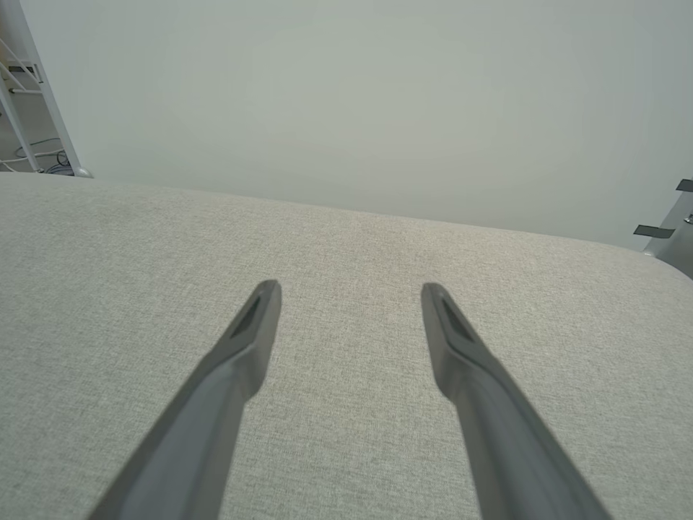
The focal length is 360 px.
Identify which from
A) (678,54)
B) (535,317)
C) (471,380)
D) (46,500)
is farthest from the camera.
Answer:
(678,54)

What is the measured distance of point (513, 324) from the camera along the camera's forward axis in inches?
11.99

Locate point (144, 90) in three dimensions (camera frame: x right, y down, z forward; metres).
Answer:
(-0.372, -0.312, 0.632)

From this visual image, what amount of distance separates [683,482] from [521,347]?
121 mm

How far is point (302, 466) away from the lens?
20.3 centimetres

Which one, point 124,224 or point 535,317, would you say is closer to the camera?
point 535,317

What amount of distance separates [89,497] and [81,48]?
742 mm

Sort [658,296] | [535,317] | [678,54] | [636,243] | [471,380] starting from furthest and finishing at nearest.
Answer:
[636,243], [678,54], [658,296], [535,317], [471,380]

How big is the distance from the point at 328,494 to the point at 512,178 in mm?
585

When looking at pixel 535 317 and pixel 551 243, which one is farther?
pixel 551 243

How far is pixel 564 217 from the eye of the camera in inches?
25.52

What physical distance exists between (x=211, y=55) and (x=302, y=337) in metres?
0.539

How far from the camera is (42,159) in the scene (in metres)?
1.352

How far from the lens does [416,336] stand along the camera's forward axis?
0.283 meters

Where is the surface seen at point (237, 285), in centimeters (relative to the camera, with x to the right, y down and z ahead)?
(-9.6, 2.3, 31.1)

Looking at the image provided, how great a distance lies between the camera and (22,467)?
0.189m

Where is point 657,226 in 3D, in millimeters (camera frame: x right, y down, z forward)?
(557, -60, 633)

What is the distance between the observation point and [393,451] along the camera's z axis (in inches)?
8.38

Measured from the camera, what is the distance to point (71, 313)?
10.74 inches

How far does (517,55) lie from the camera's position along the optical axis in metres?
0.509

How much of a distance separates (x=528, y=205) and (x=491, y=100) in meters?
0.204

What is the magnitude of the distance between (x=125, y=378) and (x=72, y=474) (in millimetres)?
60

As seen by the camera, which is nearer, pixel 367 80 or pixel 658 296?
pixel 658 296
